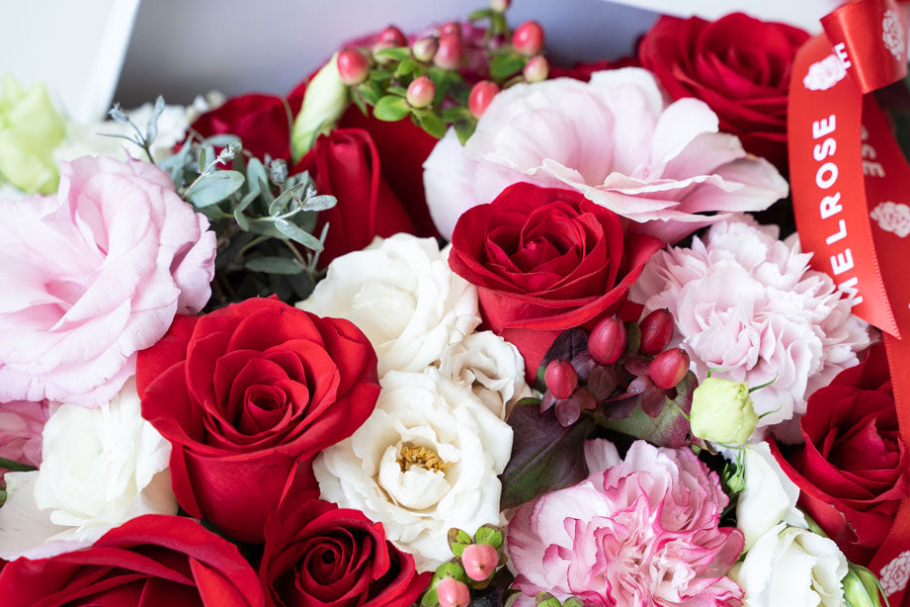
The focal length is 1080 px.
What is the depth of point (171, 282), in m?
0.265
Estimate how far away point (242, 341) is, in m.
0.254
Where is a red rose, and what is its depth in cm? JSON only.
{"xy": [252, 404], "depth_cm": 24.6}
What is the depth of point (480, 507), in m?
0.254
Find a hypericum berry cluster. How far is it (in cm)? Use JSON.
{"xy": [615, 370], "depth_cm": 27.3}
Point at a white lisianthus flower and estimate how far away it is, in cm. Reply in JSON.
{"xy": [797, 593], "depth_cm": 25.8}
